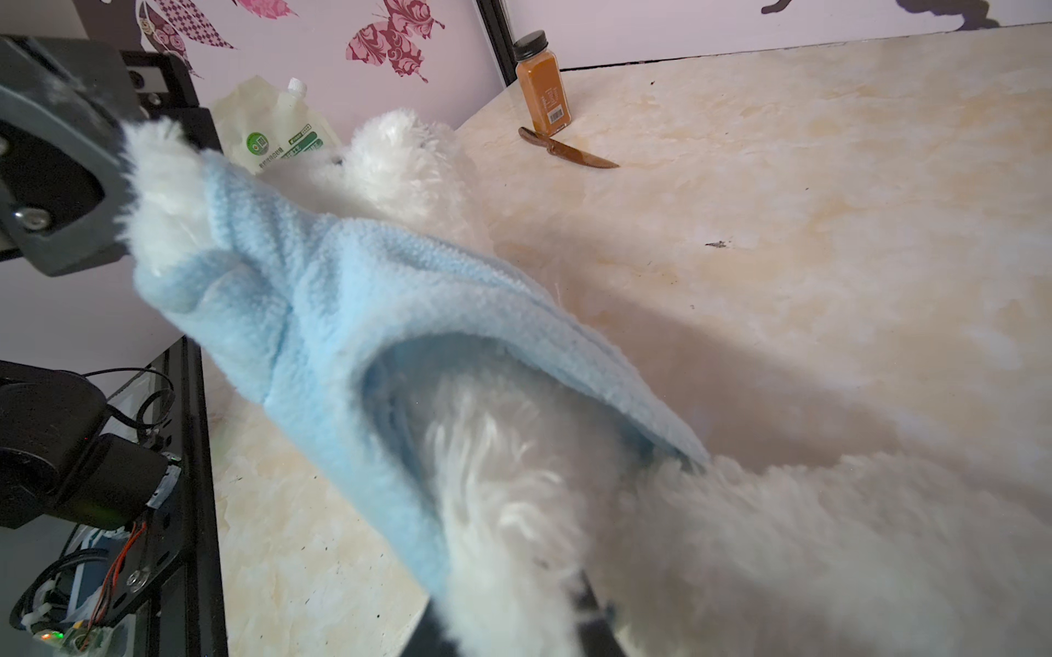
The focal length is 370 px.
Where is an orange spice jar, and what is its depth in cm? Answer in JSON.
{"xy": [538, 67], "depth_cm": 45.2}
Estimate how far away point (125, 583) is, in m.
0.284
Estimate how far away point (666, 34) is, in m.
0.524
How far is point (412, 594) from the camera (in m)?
0.210
